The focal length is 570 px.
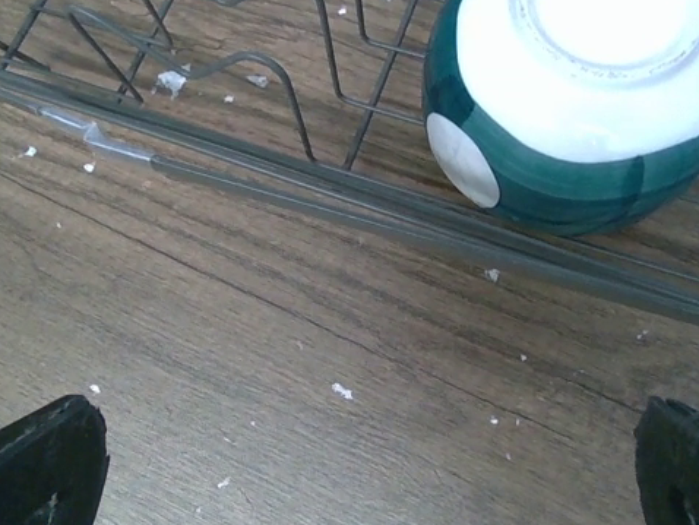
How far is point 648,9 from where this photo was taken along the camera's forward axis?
0.530ft

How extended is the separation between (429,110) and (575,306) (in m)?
0.10

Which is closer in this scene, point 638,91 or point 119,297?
point 638,91

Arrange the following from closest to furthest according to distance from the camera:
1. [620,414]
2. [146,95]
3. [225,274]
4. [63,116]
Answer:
[63,116] < [620,414] < [225,274] < [146,95]

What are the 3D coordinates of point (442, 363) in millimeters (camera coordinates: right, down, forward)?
(38, 41, 234)

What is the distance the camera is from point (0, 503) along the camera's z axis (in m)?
0.07

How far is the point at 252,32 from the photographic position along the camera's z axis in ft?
0.90

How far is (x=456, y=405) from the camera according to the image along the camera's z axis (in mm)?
230

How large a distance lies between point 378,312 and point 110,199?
0.445 ft

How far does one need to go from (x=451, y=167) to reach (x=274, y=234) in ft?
0.29

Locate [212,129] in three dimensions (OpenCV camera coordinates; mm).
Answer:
(-65, -63, 268)

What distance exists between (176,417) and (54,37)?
0.664 feet

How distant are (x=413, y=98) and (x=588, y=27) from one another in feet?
0.34

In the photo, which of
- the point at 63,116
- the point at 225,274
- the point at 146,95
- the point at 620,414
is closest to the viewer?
the point at 63,116

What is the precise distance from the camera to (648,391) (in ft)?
0.73

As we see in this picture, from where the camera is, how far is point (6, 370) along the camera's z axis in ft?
0.84

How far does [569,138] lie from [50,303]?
22.8 centimetres

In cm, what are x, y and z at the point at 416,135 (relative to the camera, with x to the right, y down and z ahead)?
(3.0, -5.7, 25.3)

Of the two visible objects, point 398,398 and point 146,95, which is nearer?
point 398,398

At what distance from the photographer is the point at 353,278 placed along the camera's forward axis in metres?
0.24

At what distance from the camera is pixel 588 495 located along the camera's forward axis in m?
0.22

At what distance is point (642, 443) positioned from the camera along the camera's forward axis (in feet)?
0.31
